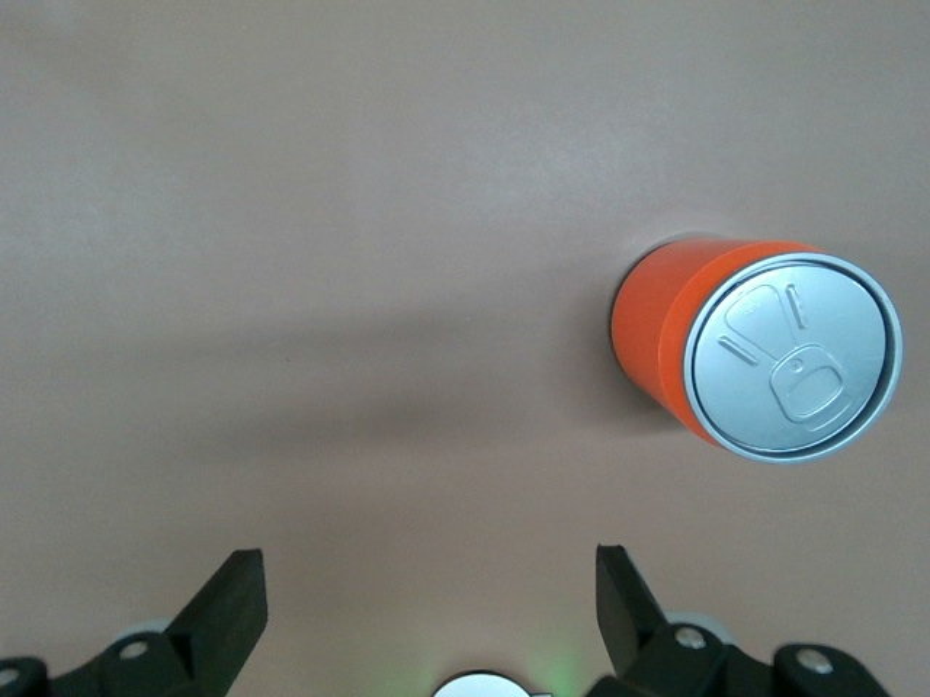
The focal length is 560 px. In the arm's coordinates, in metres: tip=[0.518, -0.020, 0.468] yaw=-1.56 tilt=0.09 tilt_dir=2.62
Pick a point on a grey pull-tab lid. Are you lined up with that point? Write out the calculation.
Grey pull-tab lid: pixel (795, 347)
Going straight down, the gripper lands at: (473, 324)
Error right in the image ≈ 0.249 m
Error up in the image ≈ 0.008 m (measured parallel to the ground, though from here the point appears below the landing spot)
Image right, in the arm's axes = (cos(yaw), sin(yaw)) = (cos(-1.56), sin(-1.56)) = (0.011, -1.000)
Image up, in the arm's axes = (-sin(yaw), cos(yaw)) = (1.000, 0.011)
Move = error right * image right + error up * image up = 0.249 * (0.011, -1.000) + 0.008 * (1.000, 0.011) = (0.011, -0.249) m
Target = tip + move = (0.518, -0.020) + (0.011, -0.249) = (0.529, -0.269) m
Distance to move = sqrt(0.011^2 + (-0.249)^2) = 0.249 m
Lined up (within 0.02 m)? 0.249 >= 0.02, so no
